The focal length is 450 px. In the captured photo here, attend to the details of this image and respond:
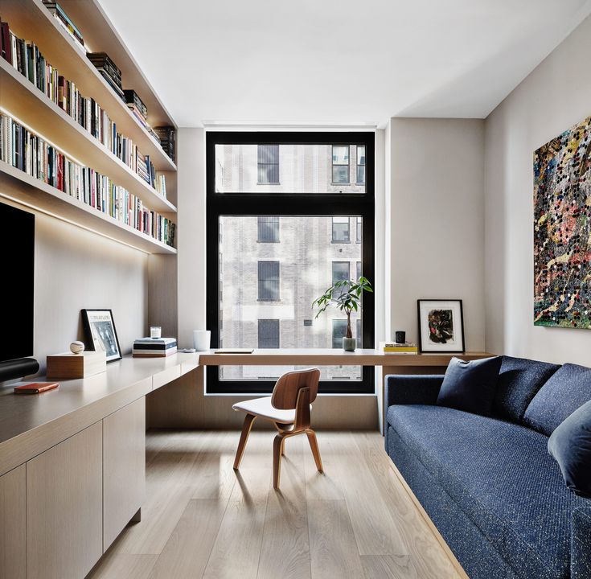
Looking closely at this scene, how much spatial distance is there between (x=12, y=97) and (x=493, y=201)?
335 centimetres

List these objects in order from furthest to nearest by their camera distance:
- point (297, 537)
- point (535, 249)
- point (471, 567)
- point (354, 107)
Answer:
point (354, 107) > point (535, 249) > point (297, 537) > point (471, 567)

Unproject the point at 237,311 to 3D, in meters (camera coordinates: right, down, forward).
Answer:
(-0.53, 0.20, 4.19)

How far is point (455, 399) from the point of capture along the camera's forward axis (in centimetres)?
284

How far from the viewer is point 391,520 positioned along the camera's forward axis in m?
2.32

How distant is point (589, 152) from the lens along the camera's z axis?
2453 millimetres

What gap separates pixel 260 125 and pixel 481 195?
6.67 ft

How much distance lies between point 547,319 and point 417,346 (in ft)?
3.95

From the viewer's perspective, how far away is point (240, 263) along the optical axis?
4211 mm

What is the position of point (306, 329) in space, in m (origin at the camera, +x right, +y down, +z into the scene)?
(0.10, 0.37, 4.18)

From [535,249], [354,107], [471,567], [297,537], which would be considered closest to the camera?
[471,567]

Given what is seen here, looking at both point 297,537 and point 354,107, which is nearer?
point 297,537

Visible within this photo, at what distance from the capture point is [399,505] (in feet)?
8.19

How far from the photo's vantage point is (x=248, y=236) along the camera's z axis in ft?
13.8

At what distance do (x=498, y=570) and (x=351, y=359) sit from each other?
2182 mm

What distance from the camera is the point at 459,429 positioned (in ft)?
7.63

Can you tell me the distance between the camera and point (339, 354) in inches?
144

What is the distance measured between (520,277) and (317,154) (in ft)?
6.76

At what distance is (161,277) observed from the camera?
405cm

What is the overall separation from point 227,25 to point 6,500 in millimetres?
2507

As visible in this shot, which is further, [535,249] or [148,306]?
[148,306]

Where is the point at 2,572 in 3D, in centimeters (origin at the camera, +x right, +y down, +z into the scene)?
(-79, 76, 122)

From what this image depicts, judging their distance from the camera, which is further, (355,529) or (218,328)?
(218,328)
